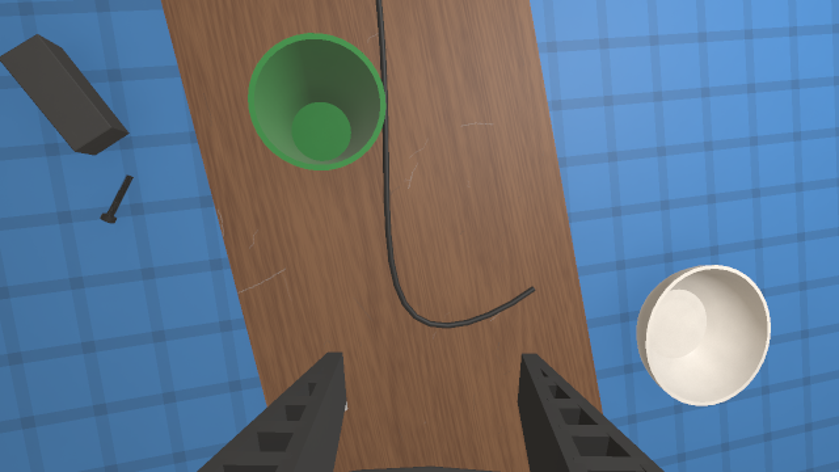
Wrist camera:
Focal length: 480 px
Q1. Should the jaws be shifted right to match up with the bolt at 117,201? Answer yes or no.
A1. No

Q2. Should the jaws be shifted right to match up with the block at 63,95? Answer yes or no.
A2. No

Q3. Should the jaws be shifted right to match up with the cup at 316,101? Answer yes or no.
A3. No

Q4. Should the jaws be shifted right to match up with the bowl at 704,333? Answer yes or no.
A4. Yes

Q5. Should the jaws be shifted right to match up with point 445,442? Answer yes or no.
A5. Yes

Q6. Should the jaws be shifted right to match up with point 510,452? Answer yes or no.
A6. Yes

